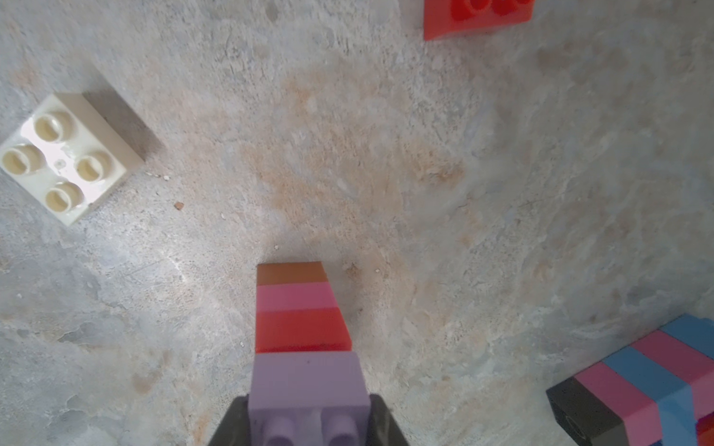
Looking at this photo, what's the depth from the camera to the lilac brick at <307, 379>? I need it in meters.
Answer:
0.089
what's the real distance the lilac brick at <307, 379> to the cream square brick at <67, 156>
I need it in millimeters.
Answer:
107
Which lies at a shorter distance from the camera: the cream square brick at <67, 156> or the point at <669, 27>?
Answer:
cream square brick at <67, 156>
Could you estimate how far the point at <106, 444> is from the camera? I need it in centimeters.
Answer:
15.5
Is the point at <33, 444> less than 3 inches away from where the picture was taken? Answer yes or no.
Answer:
No.
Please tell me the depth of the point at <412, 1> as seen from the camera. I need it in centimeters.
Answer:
13.2
